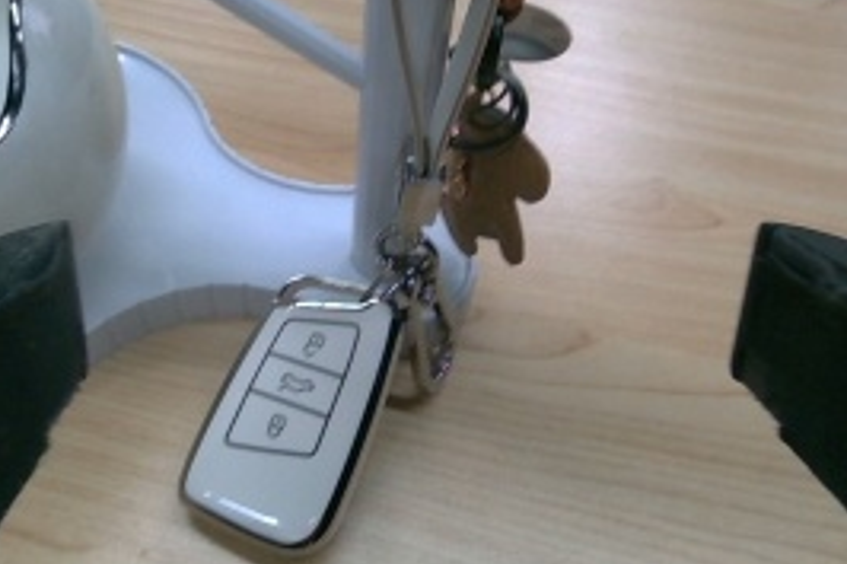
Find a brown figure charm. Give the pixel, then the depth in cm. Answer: (498, 189), 17.7 centimeters
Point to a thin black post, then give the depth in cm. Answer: I don't see the thin black post anywhere in the frame.
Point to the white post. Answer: (390, 68)
